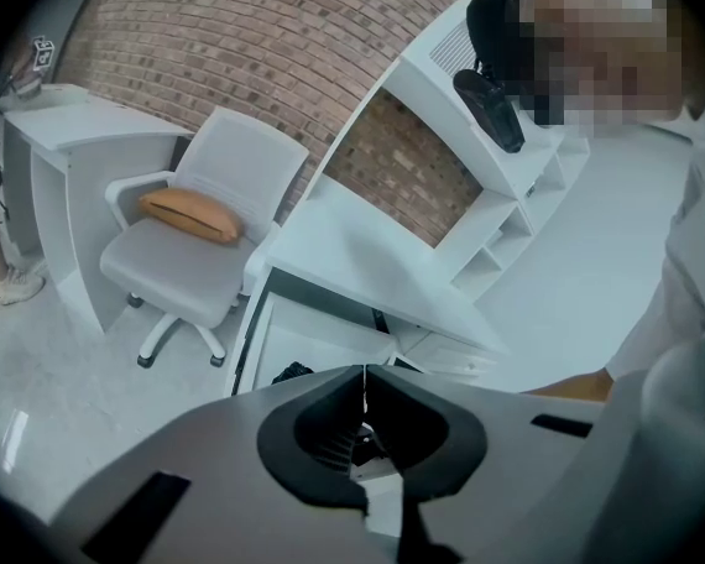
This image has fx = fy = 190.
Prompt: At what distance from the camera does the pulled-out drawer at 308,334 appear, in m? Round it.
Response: 0.43 metres

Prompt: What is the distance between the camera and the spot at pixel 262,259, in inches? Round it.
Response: 19 inches

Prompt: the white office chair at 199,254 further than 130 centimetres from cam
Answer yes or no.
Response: no

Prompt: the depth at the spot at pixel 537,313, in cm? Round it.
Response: 73 centimetres

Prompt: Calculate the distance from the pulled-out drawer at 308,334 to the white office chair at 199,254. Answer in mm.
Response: 472 millimetres

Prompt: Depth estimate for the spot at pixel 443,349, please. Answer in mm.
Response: 460 millimetres

